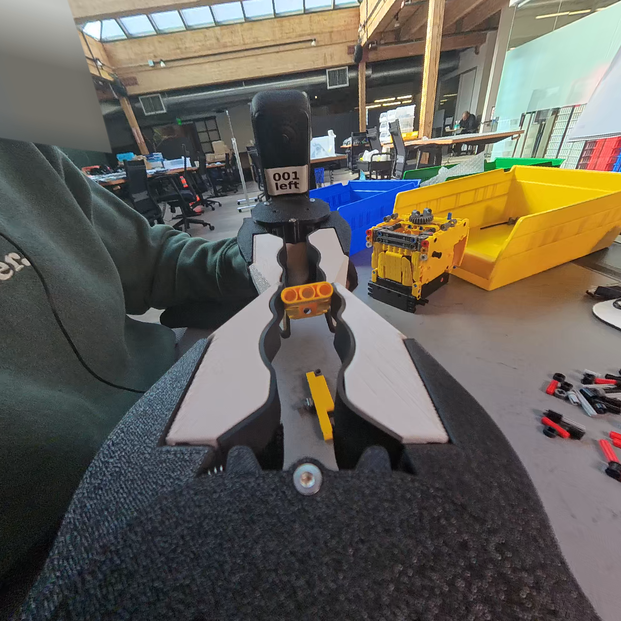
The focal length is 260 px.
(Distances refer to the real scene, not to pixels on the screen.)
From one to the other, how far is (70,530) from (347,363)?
0.071 metres

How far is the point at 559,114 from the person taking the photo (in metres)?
3.990

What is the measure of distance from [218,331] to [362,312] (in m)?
0.058

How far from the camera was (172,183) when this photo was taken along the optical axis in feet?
11.577

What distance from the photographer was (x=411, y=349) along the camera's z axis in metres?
0.089

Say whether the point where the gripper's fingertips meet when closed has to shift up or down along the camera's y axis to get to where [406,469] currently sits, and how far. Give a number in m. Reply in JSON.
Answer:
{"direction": "down", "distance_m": 0.052}

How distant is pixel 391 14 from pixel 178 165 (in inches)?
184.14

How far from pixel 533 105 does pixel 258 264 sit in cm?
635.2

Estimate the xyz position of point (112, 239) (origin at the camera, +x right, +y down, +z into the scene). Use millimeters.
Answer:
(-245, -88, 322)

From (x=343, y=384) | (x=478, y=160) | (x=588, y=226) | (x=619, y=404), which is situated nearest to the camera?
(x=343, y=384)

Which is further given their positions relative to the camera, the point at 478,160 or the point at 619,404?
the point at 478,160

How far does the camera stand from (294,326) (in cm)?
34.1

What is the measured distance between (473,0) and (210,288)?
741.5 cm

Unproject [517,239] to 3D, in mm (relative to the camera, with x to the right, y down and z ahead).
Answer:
(241, -83, 303)

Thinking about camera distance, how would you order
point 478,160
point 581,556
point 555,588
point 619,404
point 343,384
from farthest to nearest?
point 478,160 > point 619,404 > point 581,556 > point 343,384 > point 555,588

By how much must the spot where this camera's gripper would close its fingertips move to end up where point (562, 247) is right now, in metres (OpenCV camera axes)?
(0.345, -0.072, 0.203)

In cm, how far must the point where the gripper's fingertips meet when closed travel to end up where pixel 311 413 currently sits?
12.8

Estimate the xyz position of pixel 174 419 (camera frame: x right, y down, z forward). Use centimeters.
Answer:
(-3.5, 2.8, 6.7)

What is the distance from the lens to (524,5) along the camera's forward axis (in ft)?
13.183

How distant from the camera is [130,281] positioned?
1.140 ft

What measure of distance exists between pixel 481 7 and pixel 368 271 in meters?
7.651

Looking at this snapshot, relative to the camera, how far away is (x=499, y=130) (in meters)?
4.941

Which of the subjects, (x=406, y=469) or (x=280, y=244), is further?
(x=280, y=244)

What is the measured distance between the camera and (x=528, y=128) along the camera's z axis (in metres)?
4.419

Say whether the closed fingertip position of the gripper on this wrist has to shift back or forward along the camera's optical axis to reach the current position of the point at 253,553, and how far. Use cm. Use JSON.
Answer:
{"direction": "back", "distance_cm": 11.0}

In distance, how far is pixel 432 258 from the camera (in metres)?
0.313

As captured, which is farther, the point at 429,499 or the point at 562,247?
the point at 562,247
